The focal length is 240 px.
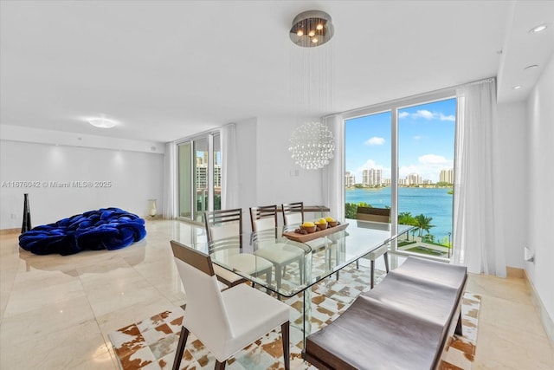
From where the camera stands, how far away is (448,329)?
136 cm

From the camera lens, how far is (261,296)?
1590 millimetres

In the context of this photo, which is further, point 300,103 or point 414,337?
point 300,103

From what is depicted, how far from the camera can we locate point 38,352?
177cm

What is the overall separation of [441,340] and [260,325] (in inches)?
37.4

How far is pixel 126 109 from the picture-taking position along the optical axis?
4.39 meters

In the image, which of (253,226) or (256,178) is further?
(256,178)

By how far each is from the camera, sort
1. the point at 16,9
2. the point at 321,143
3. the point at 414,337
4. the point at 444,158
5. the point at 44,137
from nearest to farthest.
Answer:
the point at 414,337, the point at 16,9, the point at 321,143, the point at 444,158, the point at 44,137

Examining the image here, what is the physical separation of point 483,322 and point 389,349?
163cm

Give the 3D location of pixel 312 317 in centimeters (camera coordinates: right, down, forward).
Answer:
(32, 120, 217)

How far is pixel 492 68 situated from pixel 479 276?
2.53 metres

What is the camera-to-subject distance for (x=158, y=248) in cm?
450

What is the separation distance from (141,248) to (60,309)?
7.26ft

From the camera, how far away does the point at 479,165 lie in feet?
10.3

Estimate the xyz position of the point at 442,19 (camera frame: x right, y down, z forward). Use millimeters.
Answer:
(1335, -1331, 1937)

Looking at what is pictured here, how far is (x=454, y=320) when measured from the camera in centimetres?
150

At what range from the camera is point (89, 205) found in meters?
6.90

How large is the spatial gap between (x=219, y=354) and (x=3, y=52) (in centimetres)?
350

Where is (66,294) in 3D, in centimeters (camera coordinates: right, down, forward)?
(-234, 121, 267)

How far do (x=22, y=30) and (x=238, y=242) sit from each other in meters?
2.71

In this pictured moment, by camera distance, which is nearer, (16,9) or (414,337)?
(414,337)

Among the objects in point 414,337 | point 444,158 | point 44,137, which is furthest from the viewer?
point 44,137

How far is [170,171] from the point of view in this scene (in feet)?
25.9
